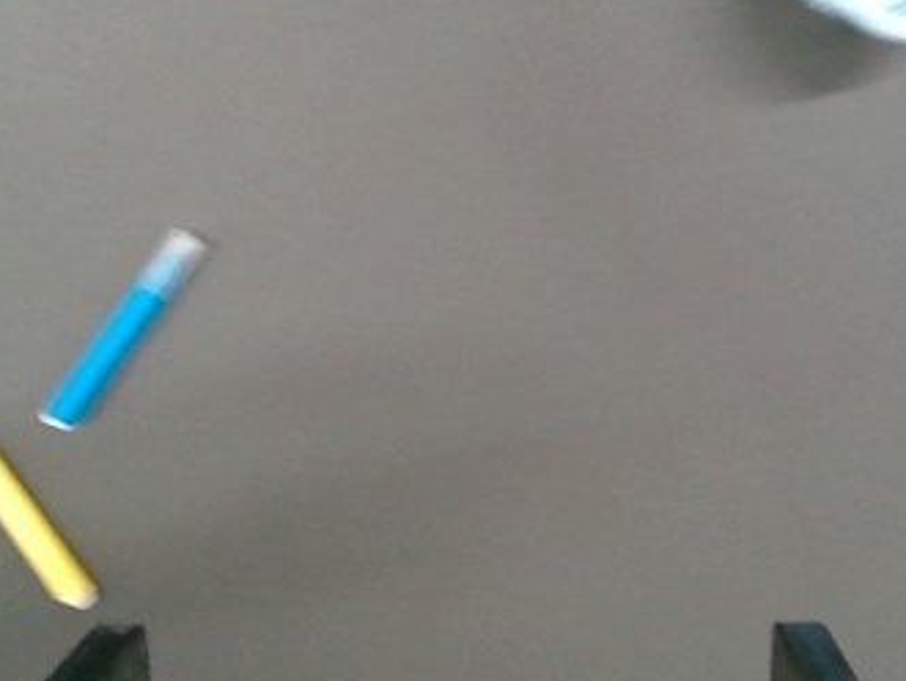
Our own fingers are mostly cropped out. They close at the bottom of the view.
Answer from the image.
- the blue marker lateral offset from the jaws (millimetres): left 166
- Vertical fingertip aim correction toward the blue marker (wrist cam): up
